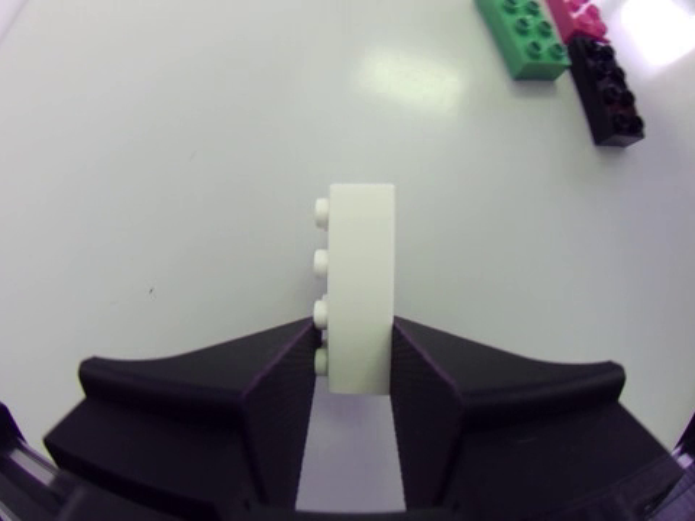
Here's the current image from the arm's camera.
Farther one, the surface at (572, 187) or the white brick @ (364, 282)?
surface at (572, 187)
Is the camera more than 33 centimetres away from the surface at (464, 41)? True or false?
false
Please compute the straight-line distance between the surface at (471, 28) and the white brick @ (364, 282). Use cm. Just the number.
15.3
